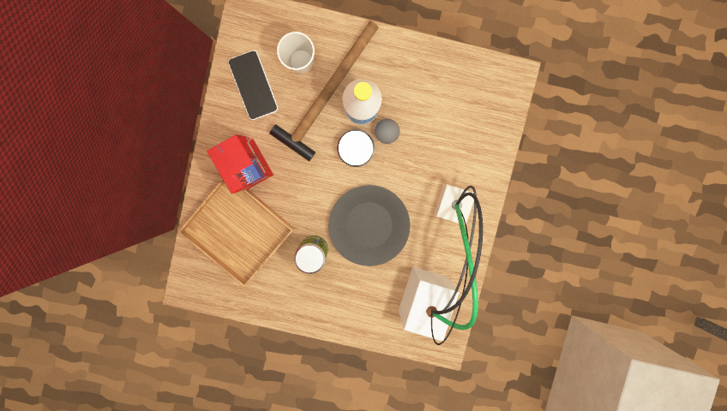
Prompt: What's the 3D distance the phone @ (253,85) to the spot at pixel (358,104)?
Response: 33.5 cm.

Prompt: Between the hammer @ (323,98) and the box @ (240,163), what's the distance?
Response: 25.4 cm.

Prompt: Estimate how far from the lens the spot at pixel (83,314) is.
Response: 209.1 cm.

